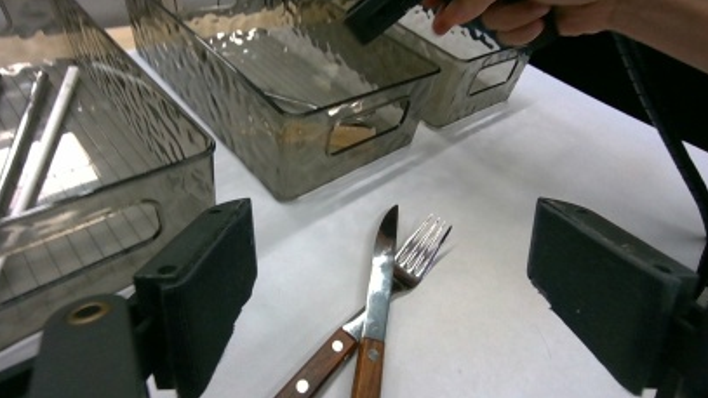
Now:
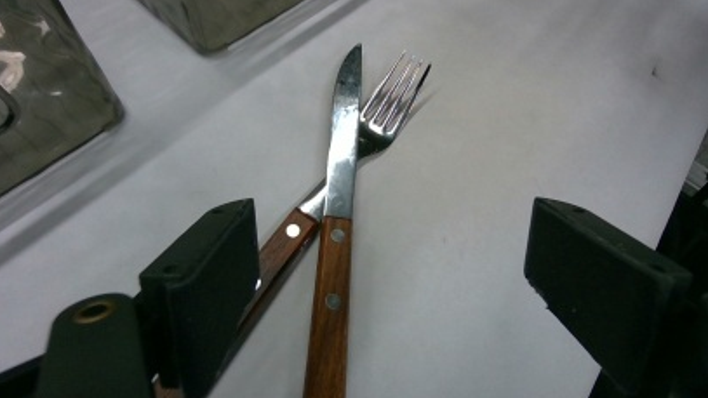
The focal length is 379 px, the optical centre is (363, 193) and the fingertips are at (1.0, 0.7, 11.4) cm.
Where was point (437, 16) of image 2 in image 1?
[456, 189]
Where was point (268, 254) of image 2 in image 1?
[316, 363]
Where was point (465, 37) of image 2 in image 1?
[478, 207]
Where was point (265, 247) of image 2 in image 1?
[314, 357]
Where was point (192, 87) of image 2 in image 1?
[270, 223]
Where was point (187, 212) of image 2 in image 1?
[253, 322]
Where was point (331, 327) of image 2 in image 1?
out of view
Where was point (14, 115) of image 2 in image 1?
[161, 230]
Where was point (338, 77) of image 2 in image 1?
[381, 226]
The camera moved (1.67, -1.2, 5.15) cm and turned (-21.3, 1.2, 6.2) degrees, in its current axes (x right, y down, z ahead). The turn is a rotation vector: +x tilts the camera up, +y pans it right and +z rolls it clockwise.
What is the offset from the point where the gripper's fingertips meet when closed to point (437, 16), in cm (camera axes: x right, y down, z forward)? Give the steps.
Match in image 1: (456, 189)
Lens distortion: small, but there's too little parallax to triangulate reliably
Estimated depth ≈ 24.9 cm
Right of the camera ≈ 4.9 cm
Down from the camera ≈ -11.8 cm
Offset = (right, down, depth) - fingertips = (4.9, -11.8, 24.9) - (1.0, 0.7, 11.4) = (3.9, -12.5, 13.5) cm
Between the fingers? no
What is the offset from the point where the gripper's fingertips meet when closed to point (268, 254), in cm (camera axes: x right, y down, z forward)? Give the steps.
Match in image 1: (316, 363)
Lens distortion: small
Without the rotation = (316, 363) rotated by (21.3, -1.2, -6.2) degrees = (322, 216)
Disparity in x = 322 - 268 = 54 px
Pixels from centre = 322 - 363 = -41 px
Depth = (focal length * move right - pixels from centre * move ahead) / disparity = (379 * 1.67 - (-41) * 5.15) / 54 = (632.93 - (-211.15)) / 54 = 844.08 / 54 = 15.6 cm
Right of the camera = (x - centre x) * depth / focal length = (268 - 363) * 15.6 / 379 = -3.9 cm
Down from the camera = (y - centre y) * depth / focal length = (254 - 193) * 15.6 / 379 = 2.5 cm
Offset = (right, down, depth) - fingertips = (-3.9, 2.5, 15.6) - (1.0, 0.7, 11.4) = (-4.9, 1.8, 4.2) cm
Between the fingers? no
